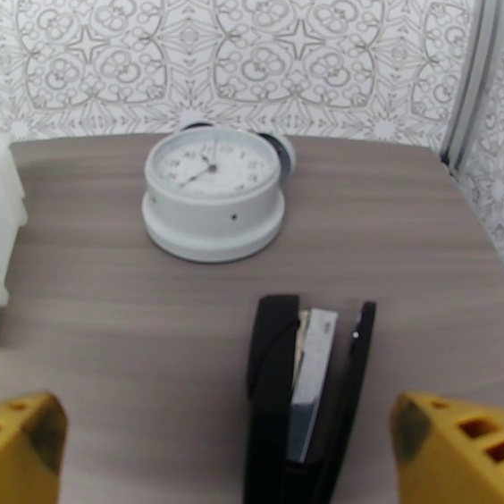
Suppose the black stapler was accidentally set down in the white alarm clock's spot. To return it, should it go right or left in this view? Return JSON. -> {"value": "right"}
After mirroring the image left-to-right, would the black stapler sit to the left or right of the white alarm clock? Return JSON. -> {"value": "left"}
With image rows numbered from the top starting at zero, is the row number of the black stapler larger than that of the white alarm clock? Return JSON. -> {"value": "yes"}
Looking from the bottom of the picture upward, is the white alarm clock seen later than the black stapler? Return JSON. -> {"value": "yes"}
